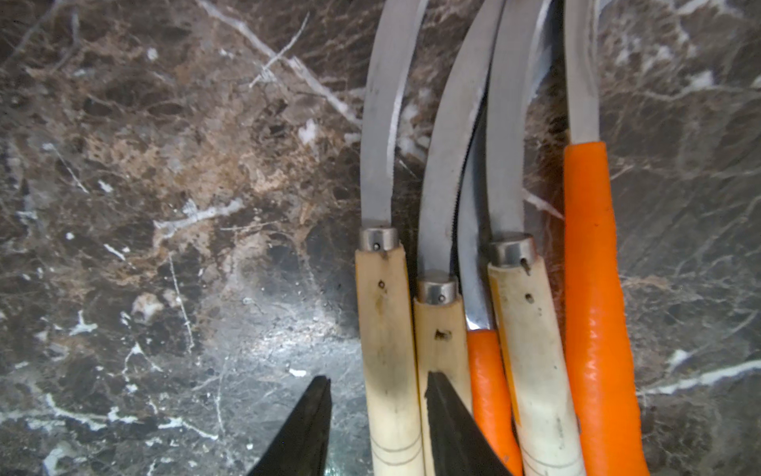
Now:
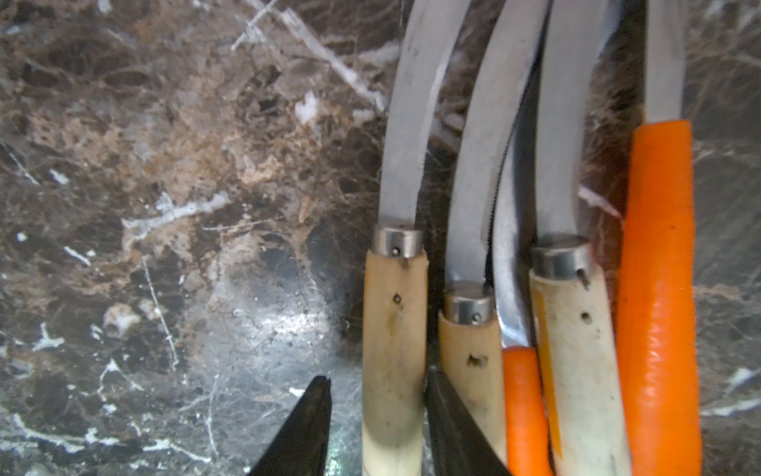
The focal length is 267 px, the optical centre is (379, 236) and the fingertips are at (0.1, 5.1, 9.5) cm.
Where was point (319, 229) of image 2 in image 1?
[316, 229]
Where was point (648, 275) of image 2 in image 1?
[582, 265]
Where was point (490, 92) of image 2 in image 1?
[448, 119]
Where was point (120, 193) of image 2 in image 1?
[154, 199]
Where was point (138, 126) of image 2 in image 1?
[172, 146]
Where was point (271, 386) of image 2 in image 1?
[273, 367]
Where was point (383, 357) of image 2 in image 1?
[376, 334]
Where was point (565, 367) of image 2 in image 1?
[517, 341]
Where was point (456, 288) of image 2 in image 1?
[426, 276]
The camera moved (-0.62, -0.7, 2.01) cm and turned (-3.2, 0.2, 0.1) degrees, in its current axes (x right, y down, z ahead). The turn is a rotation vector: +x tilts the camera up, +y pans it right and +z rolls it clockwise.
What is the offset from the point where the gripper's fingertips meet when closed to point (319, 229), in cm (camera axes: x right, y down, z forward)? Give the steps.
Match in image 1: (316, 229)
Lens distortion: small
Corrected for the turn = (316, 229) rotated by (3.2, -0.2, -0.1) degrees = (315, 214)
Parallax in y = 214 - 229 = -15 px
Pixels from centre = 214 - 236 = -22 px
Depth = (focal length × move down - pixels from centre × move ahead) / parallax = (267 × (-0.7) - (-22) × 2.01) / (-15) = (-186.9 - (-44.22)) / (-15) = -142.68 / (-15) = 9.5 cm
Right of the camera = (x - centre x) × depth / focal length = (319 - 379) × 9.5 / 267 = -2.1 cm
Down from the camera = (y - centre y) × depth / focal length = (229 - 236) × 9.5 / 267 = -0.2 cm
Offset = (right, down, depth) - fingertips = (-2.1, -0.2, 9.5) - (0.1, 5.1, 9.5) = (-2.2, -5.3, 0.0) cm
Would the fingertips close on that exact spot? no
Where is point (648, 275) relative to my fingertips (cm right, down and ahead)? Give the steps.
Match in image 1: (582, 265)
Lens distortion: small
Corrected for the turn = (582, 265) rotated by (3.2, -0.2, -0.1) degrees = (580, 250)
Parallax in x = 580 - 648 = -68 px
Pixels from centre = 580 - 379 = 201 px
Depth = (focal length × move right - pixels from centre × move ahead) / parallax = (267 × (-0.62) - 201 × 2.01) / (-68) = (-165.54 - 404.01) / (-68) = -569.55 / (-68) = 8.4 cm
Right of the camera = (x - centre x) × depth / focal length = (648 - 379) × 8.4 / 267 = 8.5 cm
Down from the camera = (y - centre y) × depth / focal length = (275 - 236) × 8.4 / 267 = 1.2 cm
Offset = (right, down, depth) - fingertips = (8.5, 1.2, 8.4) - (0.1, 5.1, 9.5) = (8.4, -3.9, -1.1) cm
Would the fingertips close on that exact spot? no
